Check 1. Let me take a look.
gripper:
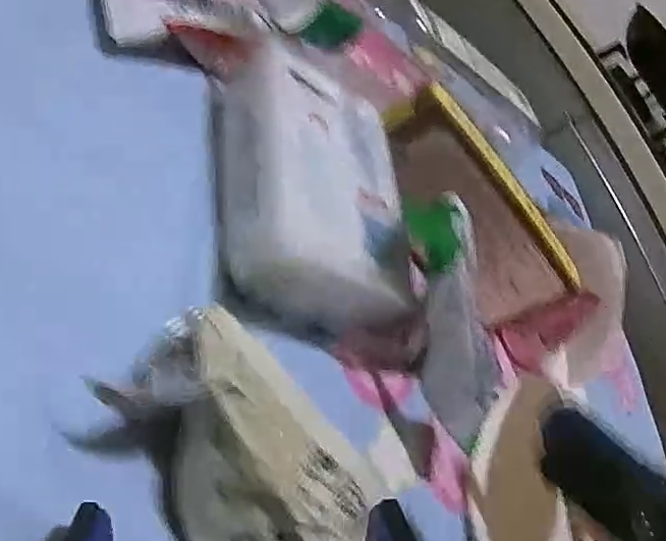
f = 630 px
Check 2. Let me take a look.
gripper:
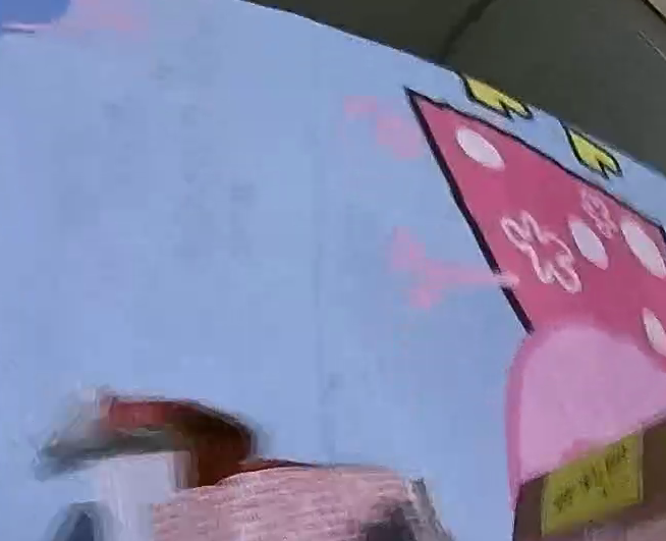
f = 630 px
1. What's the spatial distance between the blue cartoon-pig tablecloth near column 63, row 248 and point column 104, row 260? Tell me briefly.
0.011 m or so.
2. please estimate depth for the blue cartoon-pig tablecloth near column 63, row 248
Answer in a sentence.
That's 0.153 m.
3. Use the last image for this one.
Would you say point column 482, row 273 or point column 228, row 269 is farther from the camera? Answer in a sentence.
Point column 482, row 273 is deeper.
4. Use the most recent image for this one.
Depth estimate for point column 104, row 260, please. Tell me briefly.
Somewhere near 0.157 m.
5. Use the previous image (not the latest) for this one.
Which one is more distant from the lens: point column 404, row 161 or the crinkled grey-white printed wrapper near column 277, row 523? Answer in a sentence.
Point column 404, row 161 is further away.
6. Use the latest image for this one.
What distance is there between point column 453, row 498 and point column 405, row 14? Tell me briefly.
About 0.767 m.
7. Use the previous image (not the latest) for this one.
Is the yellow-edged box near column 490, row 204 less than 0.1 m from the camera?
No.
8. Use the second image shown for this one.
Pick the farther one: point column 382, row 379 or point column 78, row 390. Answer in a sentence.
My answer is point column 382, row 379.
